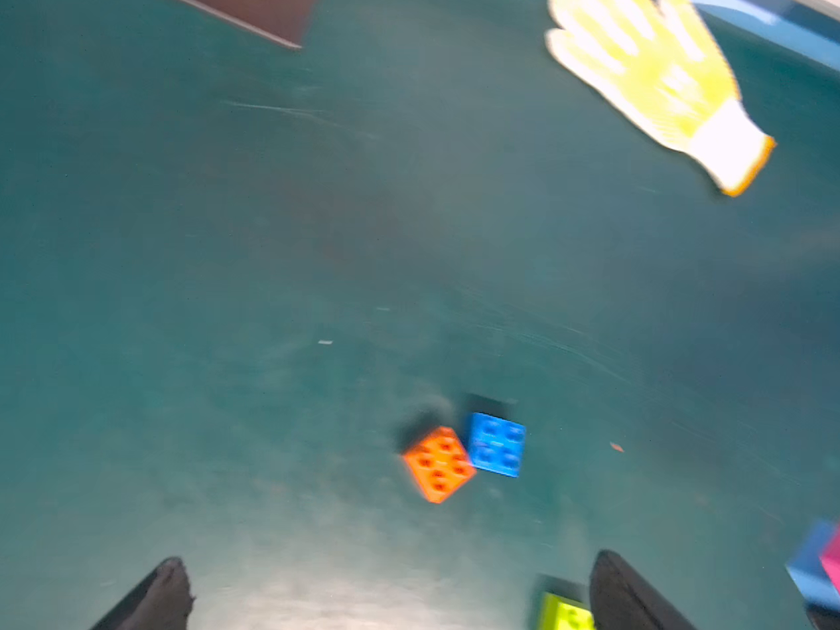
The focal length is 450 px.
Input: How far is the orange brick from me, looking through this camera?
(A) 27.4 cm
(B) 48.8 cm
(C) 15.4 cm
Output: A
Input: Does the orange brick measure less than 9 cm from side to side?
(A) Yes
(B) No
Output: A
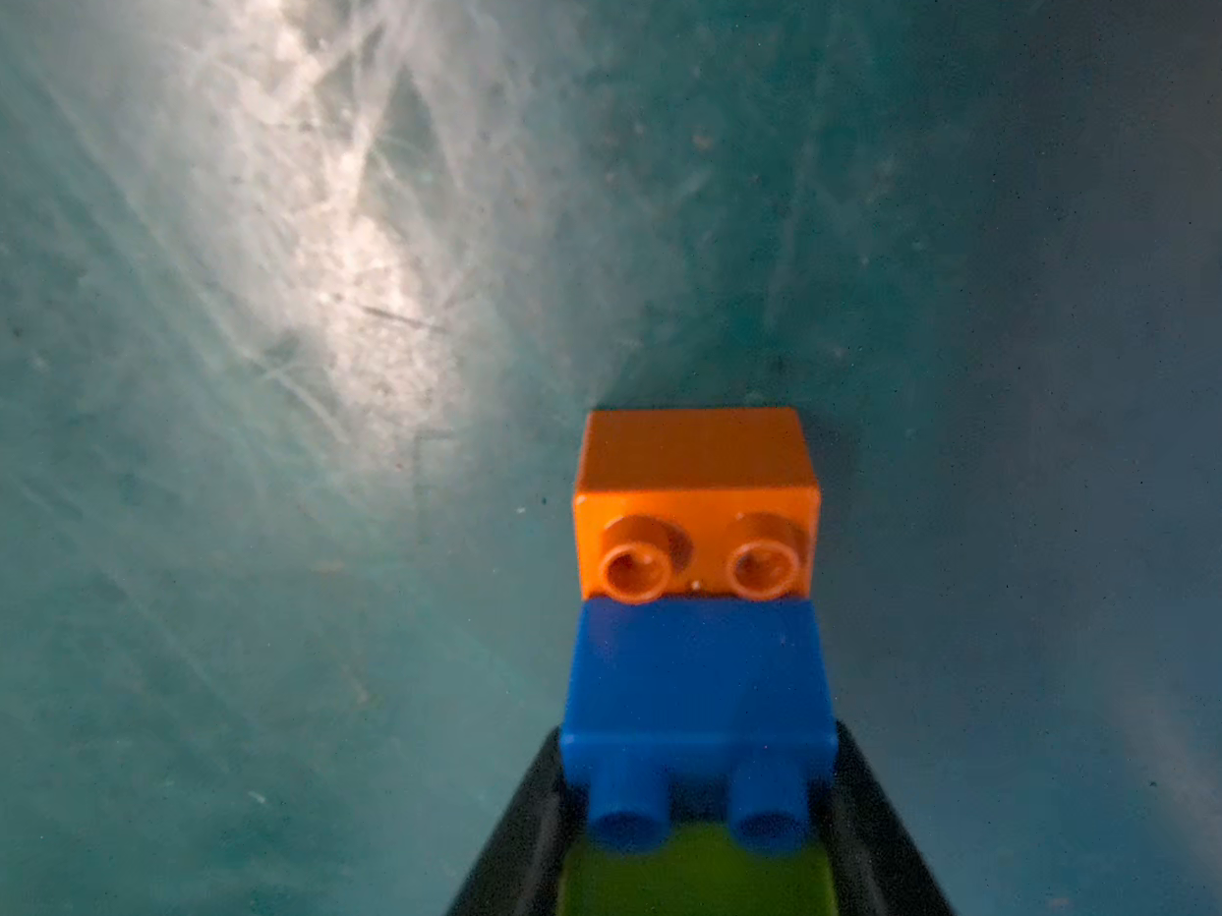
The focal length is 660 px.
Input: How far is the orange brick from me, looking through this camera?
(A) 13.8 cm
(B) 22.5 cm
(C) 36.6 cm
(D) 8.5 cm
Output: D
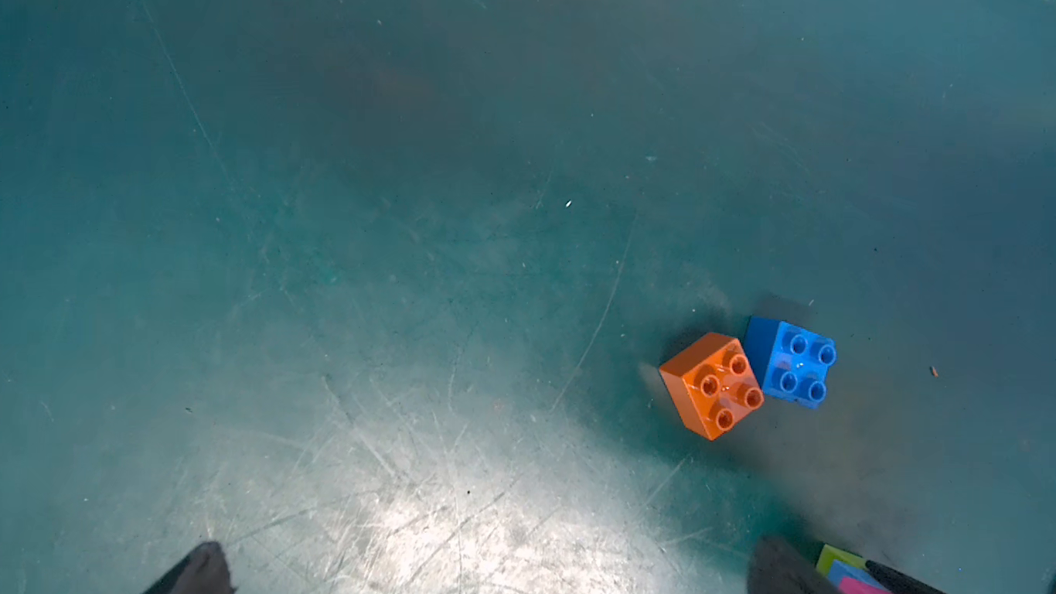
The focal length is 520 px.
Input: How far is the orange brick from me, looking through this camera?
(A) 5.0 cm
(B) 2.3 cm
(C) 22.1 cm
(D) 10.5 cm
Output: C
